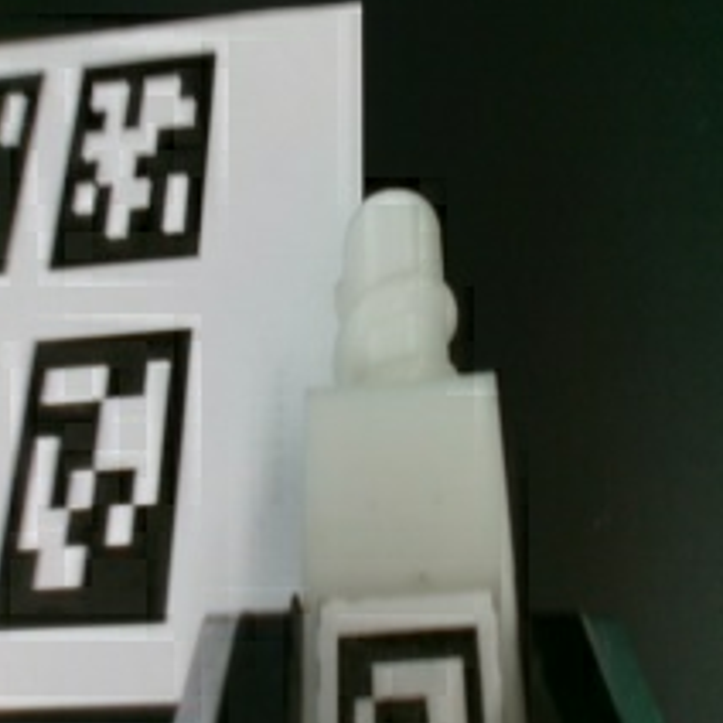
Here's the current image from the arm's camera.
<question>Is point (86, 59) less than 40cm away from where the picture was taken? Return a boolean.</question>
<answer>True</answer>
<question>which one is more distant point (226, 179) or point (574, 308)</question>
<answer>Point (226, 179).</answer>
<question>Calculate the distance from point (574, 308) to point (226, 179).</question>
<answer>10.6cm.</answer>
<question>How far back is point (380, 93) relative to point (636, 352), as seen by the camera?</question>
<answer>3.2cm.</answer>
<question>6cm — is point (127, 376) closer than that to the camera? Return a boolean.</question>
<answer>False</answer>
